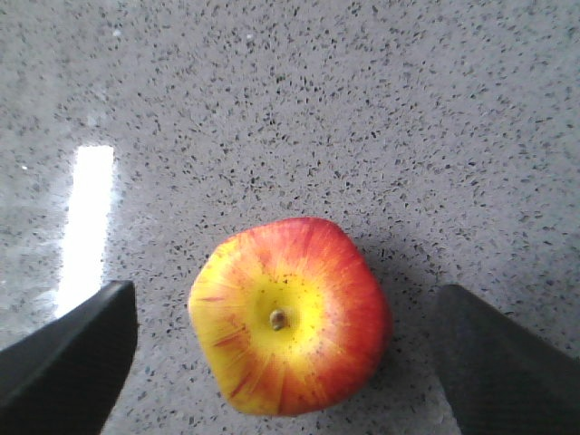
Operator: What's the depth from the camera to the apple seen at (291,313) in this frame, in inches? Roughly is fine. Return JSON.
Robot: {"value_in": 6}
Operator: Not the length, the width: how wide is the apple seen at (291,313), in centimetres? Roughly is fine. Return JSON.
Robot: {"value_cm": 6}
